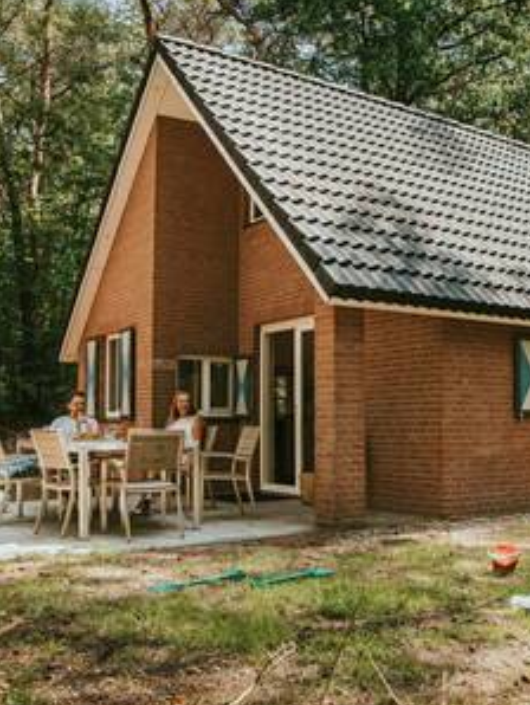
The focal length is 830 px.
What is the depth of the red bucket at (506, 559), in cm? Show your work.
Endpoints: (503, 542), (503, 575)
Real span ≈ 26.9 cm
Apparent span = 575 − 542 = 33 px
Depth = focal length × real span / apparent span = 830 × 26.9 / 33 = 676.6 cm
